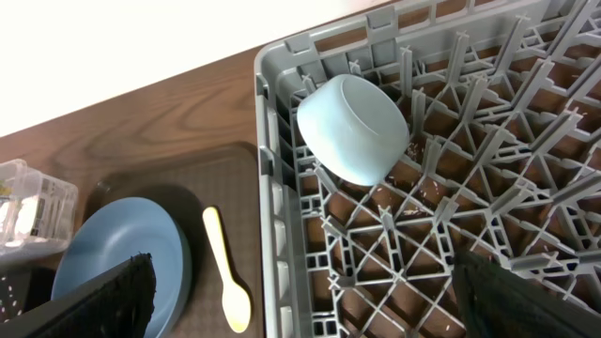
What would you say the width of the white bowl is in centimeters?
10.2 centimetres
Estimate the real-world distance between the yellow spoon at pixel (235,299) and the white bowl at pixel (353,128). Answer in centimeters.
23.9 centimetres
